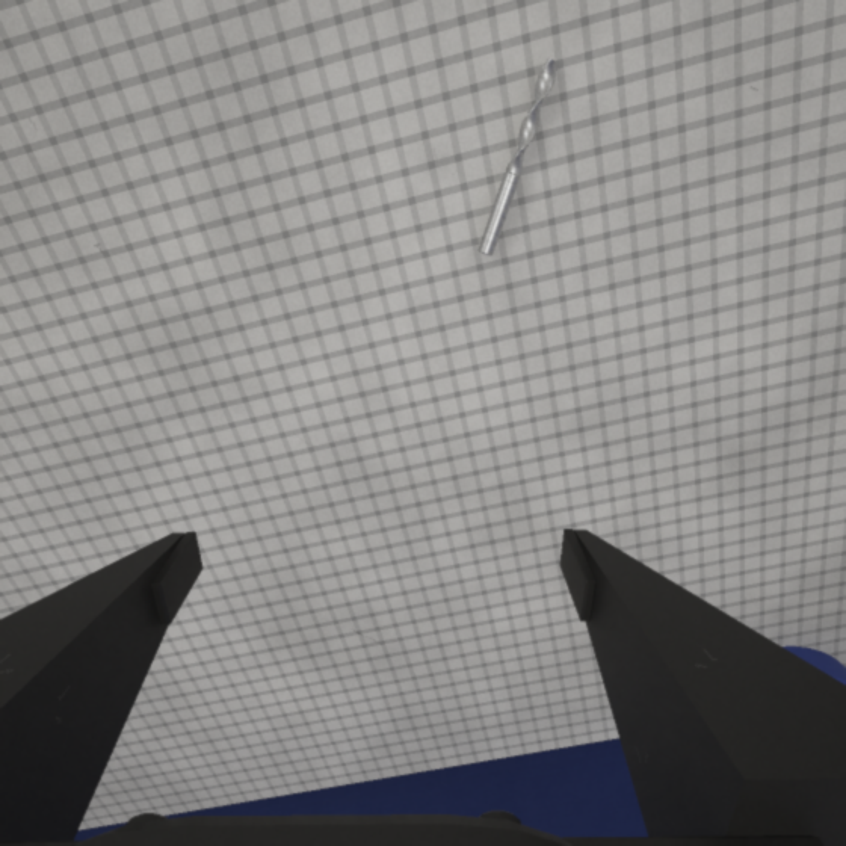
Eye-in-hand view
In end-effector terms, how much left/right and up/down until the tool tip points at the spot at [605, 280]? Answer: right: 2.9 inches and up: 1.9 inches
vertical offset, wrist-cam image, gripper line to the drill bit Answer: up: 3.4 inches
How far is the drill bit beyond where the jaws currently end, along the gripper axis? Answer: around 3.4 inches
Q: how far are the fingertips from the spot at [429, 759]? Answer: around 9.0 inches
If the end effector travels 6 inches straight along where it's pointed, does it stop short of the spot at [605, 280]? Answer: no
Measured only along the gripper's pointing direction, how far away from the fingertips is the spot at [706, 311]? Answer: around 3.6 inches
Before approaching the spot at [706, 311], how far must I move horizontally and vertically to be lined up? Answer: right: 4.5 inches and up: 1.4 inches
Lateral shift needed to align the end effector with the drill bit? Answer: right: 1.6 inches
